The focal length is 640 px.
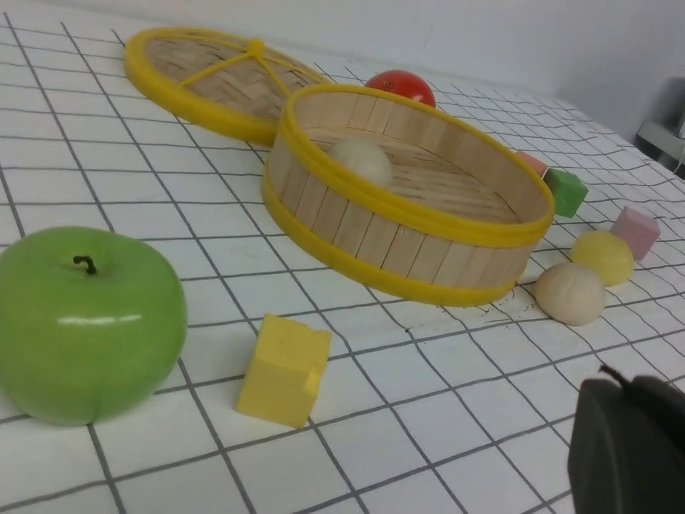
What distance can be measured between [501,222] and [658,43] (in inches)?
38.25

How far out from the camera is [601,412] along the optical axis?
10.0 cm

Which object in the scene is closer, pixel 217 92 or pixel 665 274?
pixel 217 92

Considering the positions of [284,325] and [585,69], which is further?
[585,69]

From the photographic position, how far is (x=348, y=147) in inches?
17.80

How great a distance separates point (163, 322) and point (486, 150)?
38.2 cm

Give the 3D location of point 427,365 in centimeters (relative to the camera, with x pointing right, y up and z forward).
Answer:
(5.0, -6.5, 38.1)

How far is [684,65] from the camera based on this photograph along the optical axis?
1.344 metres

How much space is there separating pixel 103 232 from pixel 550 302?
314 mm

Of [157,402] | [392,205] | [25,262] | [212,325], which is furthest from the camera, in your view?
[392,205]

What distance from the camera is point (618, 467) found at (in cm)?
8.7

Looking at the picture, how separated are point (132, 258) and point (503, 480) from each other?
210mm

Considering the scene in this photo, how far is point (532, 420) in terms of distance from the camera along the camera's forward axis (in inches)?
14.59

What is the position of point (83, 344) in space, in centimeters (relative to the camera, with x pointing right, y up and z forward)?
(-9.4, -3.2, 23.9)

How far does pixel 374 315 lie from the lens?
1.330 ft

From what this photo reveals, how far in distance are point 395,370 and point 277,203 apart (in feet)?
0.500

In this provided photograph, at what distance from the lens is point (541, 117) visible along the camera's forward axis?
0.992 metres

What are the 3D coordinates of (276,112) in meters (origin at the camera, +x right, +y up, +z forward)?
(-0.057, 0.125, 0.562)

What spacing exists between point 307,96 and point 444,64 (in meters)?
0.543

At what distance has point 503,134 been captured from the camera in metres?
0.839

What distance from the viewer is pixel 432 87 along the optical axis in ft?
2.985

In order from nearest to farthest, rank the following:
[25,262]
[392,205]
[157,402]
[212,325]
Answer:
1. [25,262]
2. [157,402]
3. [212,325]
4. [392,205]

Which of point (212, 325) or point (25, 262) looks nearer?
point (25, 262)
